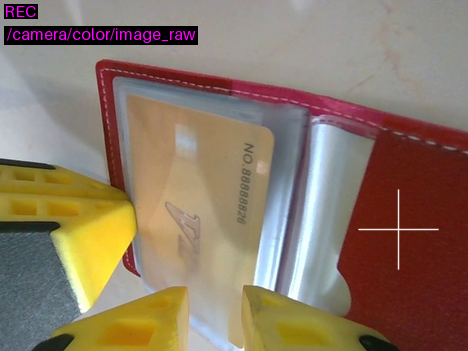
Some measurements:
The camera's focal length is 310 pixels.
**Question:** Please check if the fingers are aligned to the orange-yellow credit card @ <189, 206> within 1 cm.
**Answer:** No.

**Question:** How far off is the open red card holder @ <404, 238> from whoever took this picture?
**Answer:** About 7.3 cm.

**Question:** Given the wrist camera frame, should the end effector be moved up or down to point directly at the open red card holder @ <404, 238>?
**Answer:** Up.

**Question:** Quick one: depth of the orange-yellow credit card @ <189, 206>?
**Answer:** About 10.4 cm.

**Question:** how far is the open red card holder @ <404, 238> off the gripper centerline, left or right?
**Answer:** Right 4.4 cm.

